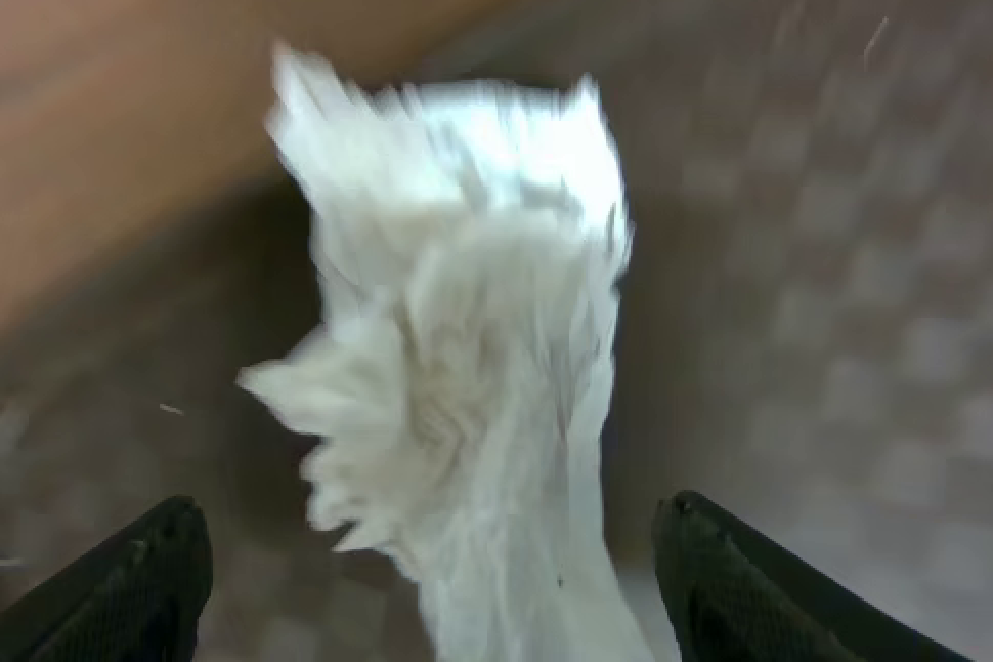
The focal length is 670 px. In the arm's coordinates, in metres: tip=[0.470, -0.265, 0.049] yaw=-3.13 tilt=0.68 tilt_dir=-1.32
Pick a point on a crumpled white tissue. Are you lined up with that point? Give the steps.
Crumpled white tissue: pixel (463, 367)
Where the gripper would land if lowered vertically: (452, 507)
Error right in the image ≈ 0.002 m
Error up in the image ≈ 0.026 m
Image right, in the arm's axes = (cos(yaw), sin(yaw)) = (cos(-3.13), sin(-3.13)) = (-1.000, -0.012)
Image up, in the arm's axes = (-sin(yaw), cos(yaw)) = (0.012, -1.000)
Move = error right * image right + error up * image up = 0.002 * (-1.000, -0.012) + 0.026 * (0.012, -1.000) = (-0.002, -0.026) m
Goal = tip + move = (0.470, -0.265) + (-0.002, -0.026) = (0.468, -0.291) m
Length of the move = sqrt((-0.002)^2 + (-0.026)^2) = 0.026 m
Lined up (within 0.02 m)? 0.026 >= 0.02, so no
